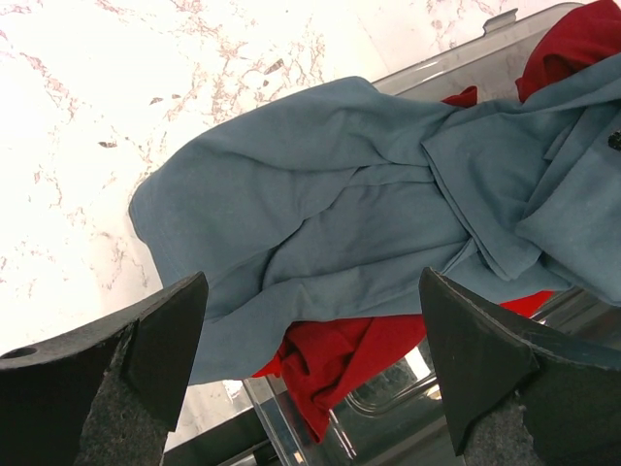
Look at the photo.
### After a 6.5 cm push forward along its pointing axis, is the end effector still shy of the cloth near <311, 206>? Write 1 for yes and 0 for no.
1

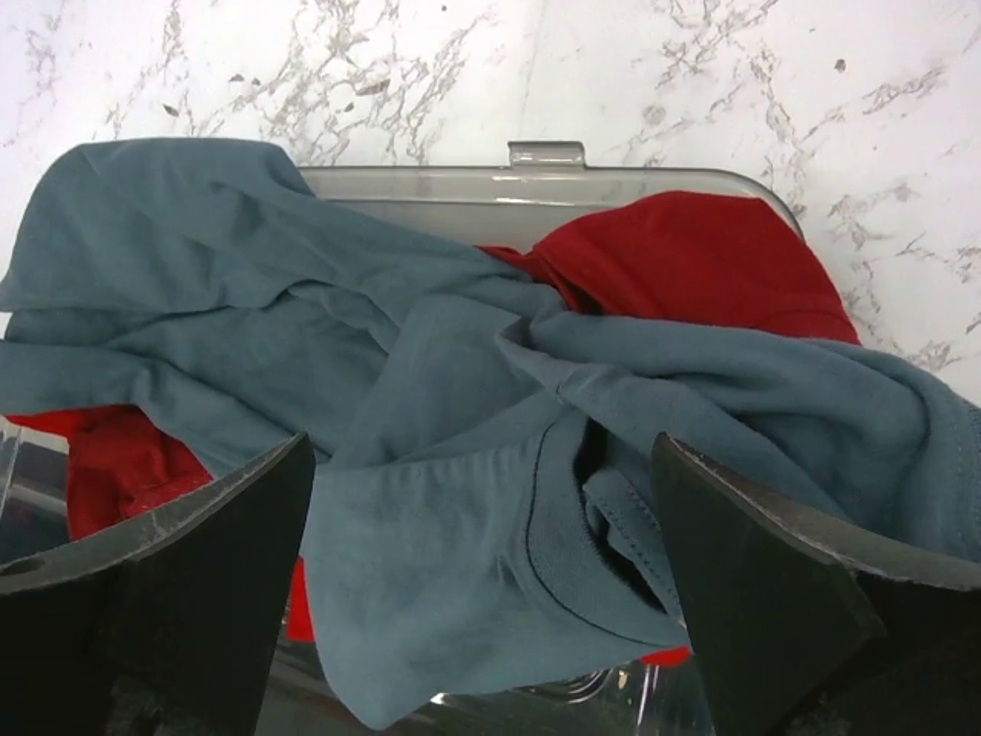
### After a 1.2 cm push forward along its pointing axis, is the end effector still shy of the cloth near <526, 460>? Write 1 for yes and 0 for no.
1

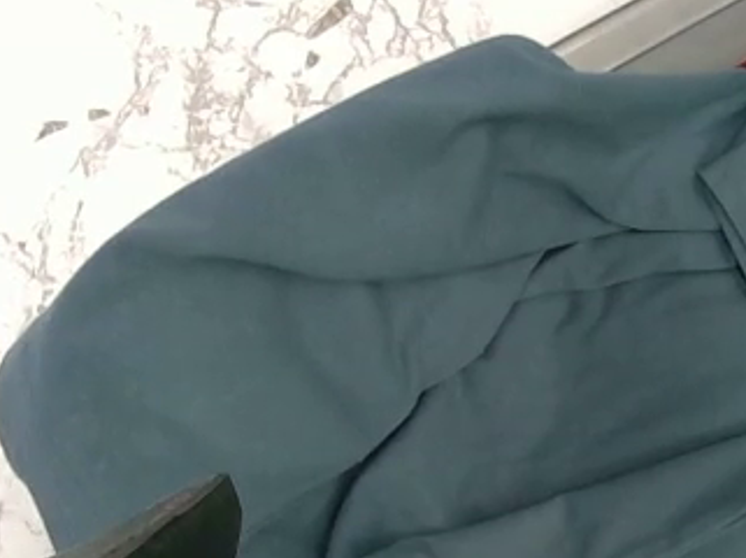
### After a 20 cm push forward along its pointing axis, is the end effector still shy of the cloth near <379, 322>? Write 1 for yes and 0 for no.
0

